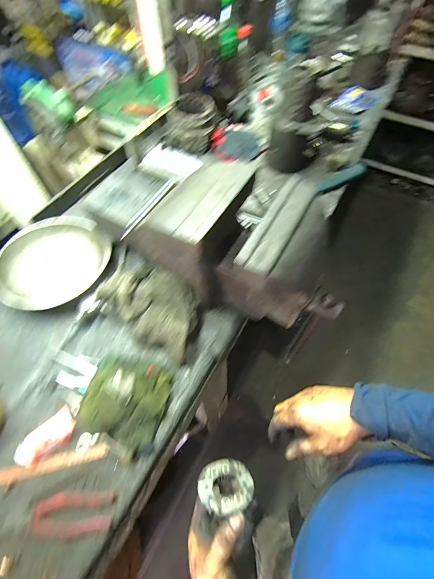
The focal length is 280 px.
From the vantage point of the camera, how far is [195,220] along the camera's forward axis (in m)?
0.430

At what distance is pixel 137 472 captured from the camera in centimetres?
50.4

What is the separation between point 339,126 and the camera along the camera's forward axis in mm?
902

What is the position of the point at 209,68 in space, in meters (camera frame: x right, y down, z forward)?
(-0.025, -0.705, 0.906)

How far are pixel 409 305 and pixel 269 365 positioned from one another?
2.999ft

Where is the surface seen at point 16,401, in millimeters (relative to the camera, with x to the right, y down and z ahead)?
(-391, 218, 555)

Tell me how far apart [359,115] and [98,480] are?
127.0cm

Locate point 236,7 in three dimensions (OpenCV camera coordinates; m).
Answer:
(0.058, -0.853, 0.859)

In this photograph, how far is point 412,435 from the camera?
337 millimetres

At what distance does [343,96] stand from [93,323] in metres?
1.161

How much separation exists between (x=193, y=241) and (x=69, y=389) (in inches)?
15.65

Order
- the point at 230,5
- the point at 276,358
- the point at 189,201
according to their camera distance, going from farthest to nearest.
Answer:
the point at 276,358 → the point at 230,5 → the point at 189,201

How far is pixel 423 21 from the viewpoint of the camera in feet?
4.799

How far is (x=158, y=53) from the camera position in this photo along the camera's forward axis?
2.078 feet

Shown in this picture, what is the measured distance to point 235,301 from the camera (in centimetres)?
60.1

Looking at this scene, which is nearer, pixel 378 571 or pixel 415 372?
pixel 378 571

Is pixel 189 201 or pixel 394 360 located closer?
pixel 189 201

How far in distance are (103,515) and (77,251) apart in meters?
0.531

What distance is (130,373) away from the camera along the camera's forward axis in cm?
55.5

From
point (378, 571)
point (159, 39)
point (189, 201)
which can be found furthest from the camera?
point (159, 39)

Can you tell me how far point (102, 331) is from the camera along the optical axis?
62.8cm

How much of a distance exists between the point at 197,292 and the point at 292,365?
92.6cm

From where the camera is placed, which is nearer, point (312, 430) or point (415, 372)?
point (312, 430)
